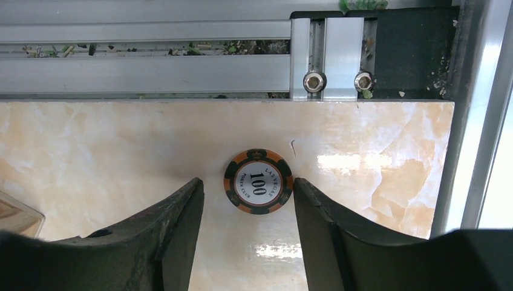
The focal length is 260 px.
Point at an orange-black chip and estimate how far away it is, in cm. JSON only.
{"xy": [259, 181], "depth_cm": 15.0}
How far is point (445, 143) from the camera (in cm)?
14.3
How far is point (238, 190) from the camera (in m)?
0.151
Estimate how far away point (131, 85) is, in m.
0.159
